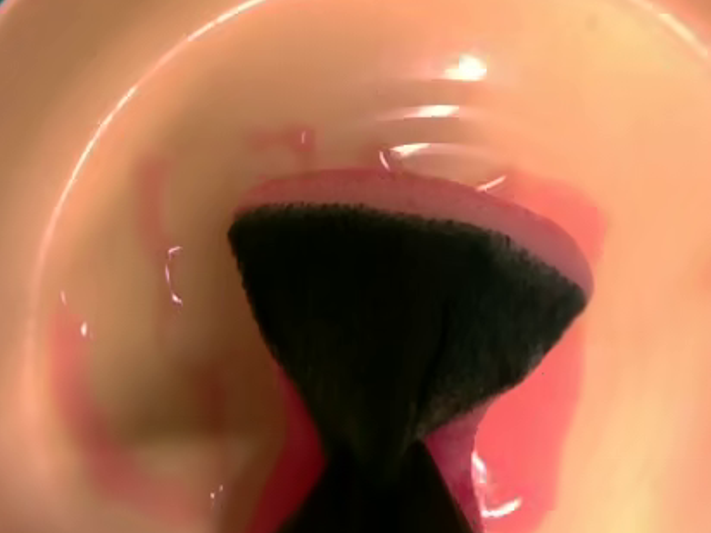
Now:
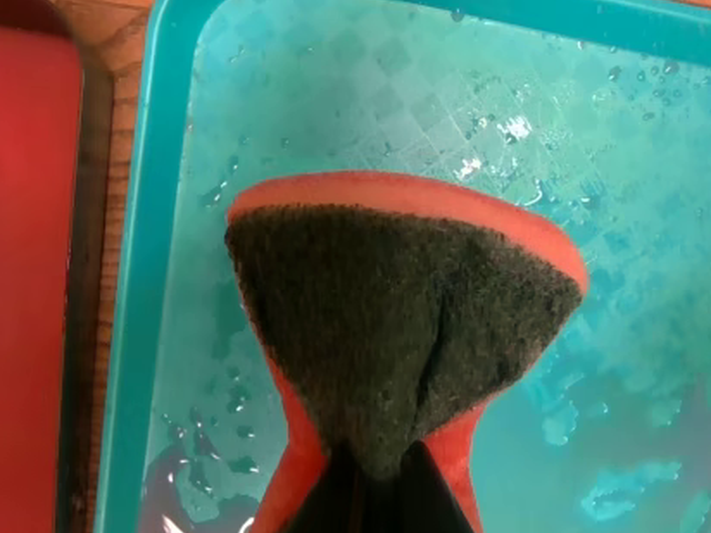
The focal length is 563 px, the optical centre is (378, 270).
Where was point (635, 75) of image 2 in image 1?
out of view
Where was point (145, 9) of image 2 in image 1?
out of view
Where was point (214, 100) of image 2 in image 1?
out of view
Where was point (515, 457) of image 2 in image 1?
hidden
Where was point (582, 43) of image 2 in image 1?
out of view
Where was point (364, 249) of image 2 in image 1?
moved
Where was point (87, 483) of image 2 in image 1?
out of view
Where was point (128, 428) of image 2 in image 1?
out of view
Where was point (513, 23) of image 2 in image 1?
out of view
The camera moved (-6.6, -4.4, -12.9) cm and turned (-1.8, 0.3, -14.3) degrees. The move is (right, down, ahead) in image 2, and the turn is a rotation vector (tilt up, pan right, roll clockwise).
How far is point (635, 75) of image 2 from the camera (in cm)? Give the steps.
Match in image 1: out of view, so can't triangulate
Depth: about 22.5 cm
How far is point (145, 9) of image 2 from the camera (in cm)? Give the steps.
Match in image 1: out of view, so can't triangulate
Depth: about 21.2 cm
